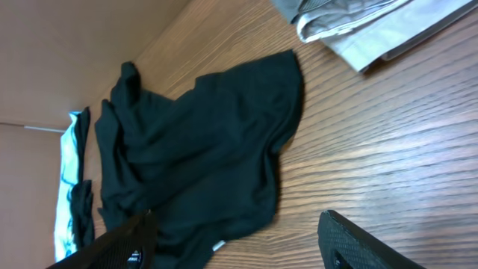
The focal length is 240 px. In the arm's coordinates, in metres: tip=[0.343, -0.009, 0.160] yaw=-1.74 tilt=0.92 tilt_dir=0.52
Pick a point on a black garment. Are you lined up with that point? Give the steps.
Black garment: pixel (190, 148)
Where the gripper would land if lowered vertically: (356, 204)
Gap right in the picture: about -0.220 m
Gap up in the picture: about 0.073 m
Picture right, in the arm's axes = (cos(yaw), sin(yaw)) = (cos(-1.74), sin(-1.74)) = (-0.168, -0.986)
Picture up, in the arm's axes = (-sin(yaw), cos(yaw)) = (0.986, -0.168)
Move = gap right * picture right + gap up * picture up = -0.220 * (-0.168, -0.986) + 0.073 * (0.986, -0.168) = (0.109, 0.205) m
Goal = tip + move = (0.343, -0.009) + (0.109, 0.205) = (0.452, 0.196) m
Distance to move = sqrt(0.109^2 + 0.205^2) = 0.232 m
Lined up (within 0.02 m)? 0.232 >= 0.02, so no
